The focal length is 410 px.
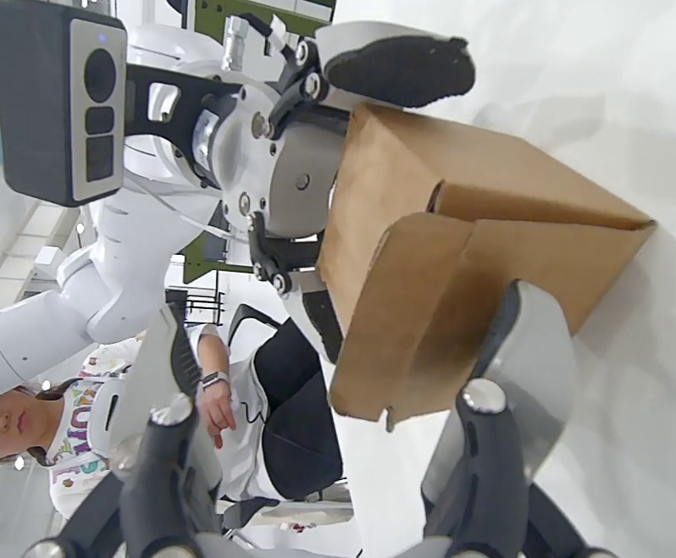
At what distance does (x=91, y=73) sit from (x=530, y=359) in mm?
159

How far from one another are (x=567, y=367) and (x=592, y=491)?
83mm

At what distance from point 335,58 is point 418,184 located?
0.06m

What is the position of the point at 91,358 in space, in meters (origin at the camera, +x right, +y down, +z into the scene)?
(-0.569, 0.180, 0.914)

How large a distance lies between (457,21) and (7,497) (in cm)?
541.8

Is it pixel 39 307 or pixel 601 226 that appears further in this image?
pixel 39 307

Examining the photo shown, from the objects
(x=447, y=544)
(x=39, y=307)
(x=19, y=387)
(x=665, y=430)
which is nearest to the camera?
(x=447, y=544)

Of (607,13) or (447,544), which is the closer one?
(447,544)

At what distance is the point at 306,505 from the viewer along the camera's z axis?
953 millimetres

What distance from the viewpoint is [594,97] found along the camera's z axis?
0.464 feet

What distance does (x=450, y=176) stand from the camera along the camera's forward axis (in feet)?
0.34

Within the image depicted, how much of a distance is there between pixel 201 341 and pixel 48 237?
573.6 cm

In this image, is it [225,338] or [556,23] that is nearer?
[556,23]

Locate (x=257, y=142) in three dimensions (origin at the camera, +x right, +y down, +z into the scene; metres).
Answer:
(-0.038, -0.065, 0.192)

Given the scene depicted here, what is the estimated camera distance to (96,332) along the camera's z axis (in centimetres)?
45.1

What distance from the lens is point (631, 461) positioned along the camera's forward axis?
0.12m

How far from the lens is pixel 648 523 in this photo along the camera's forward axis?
112 millimetres

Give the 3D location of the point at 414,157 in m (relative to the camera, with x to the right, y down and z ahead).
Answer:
(0.021, -0.034, 0.113)

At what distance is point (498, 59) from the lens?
19.5 cm

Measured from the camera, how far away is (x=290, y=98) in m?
0.16

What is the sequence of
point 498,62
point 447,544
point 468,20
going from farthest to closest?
1. point 468,20
2. point 498,62
3. point 447,544

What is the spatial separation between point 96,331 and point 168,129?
1.079 ft

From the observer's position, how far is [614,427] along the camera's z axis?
12.6cm
